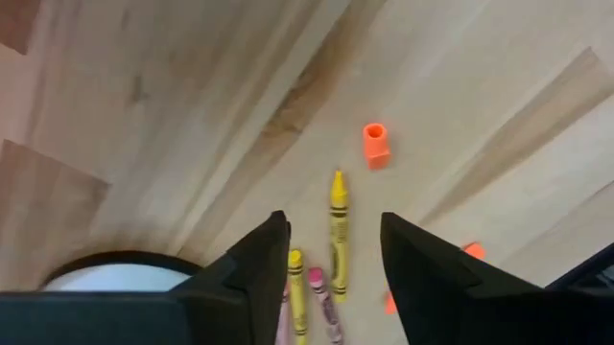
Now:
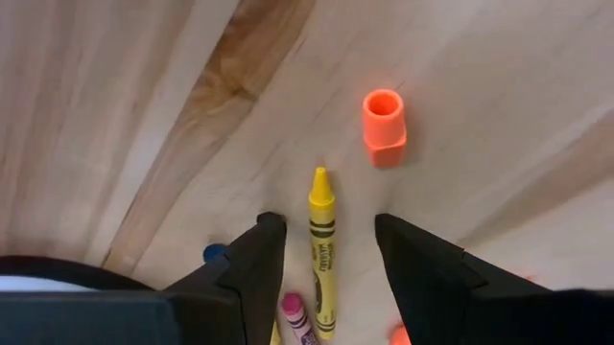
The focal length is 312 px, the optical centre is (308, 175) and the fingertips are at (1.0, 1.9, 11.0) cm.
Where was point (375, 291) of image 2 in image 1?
[376, 259]
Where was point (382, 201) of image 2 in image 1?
[376, 191]
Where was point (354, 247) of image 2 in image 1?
[361, 224]
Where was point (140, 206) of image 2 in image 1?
[215, 208]
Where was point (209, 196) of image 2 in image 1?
[264, 195]
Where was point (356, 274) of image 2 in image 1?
[364, 244]
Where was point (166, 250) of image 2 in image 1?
[228, 240]
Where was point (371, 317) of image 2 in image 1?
[374, 282]
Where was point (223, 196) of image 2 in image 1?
[273, 194]
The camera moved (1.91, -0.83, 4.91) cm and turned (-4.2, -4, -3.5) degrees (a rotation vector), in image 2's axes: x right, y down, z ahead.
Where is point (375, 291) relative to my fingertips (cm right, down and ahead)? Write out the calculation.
Same point in image 1: (376, 259)
Lens distortion: small
Corrected for the turn = (376, 259) rotated by (4.2, 4, 3.5) degrees = (393, 241)
Parallax in y = 241 - 291 = -50 px
Pixels from centre = 241 - 175 = 66 px
Depth = (focal length * move down - pixels from centre * move ahead) / parallax = (312 * (-0.83) - 66 * 4.91) / (-50) = (-258.96 - 324.06) / (-50) = -583.02 / (-50) = 11.7 cm
Right of the camera = (x - centre x) * depth / focal length = (375 - 308) * 11.7 / 312 = 2.5 cm
Down from the camera = (y - centre y) * depth / focal length = (291 - 175) * 11.7 / 312 = 4.3 cm
From the fingertips = (right, down, depth) - fingertips = (2.5, 4.3, 11.7) - (1.0, 1.9, 11.0) = (1.5, 2.4, 0.7) cm
Would closing now pinch that exact spot? no
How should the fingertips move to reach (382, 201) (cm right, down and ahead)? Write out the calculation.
Same point in image 1: (376, 191)
Lens distortion: small
Corrected for the turn = (376, 191) rotated by (4.2, 4, 3.5) degrees = (399, 173)
Parallax in y = 173 - 201 = -28 px
Pixels from centre = 173 - 175 = -2 px
Depth = (focal length * move down - pixels from centre * move ahead) / parallax = (312 * (-0.83) - (-2) * 4.91) / (-28) = (-258.96 - (-9.82)) / (-28) = -249.14 / (-28) = 8.9 cm
Right of the camera = (x - centre x) * depth / focal length = (382 - 308) * 8.9 / 312 = 2.1 cm
Down from the camera = (y - centre y) * depth / focal length = (201 - 175) * 8.9 / 312 = 0.7 cm
From the fingertips = (right, down, depth) - fingertips = (2.1, 0.7, 8.9) - (1.0, 1.9, 11.0) = (1.1, -1.2, -2.1) cm
Would closing now pinch that exact spot? maybe
